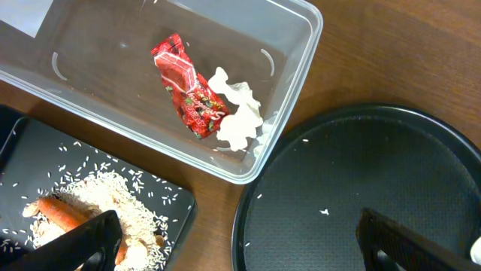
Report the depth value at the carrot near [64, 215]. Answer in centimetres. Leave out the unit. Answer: 28.9
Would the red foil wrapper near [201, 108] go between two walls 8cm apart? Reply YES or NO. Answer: YES
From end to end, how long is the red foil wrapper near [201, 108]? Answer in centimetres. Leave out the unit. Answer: 12.9
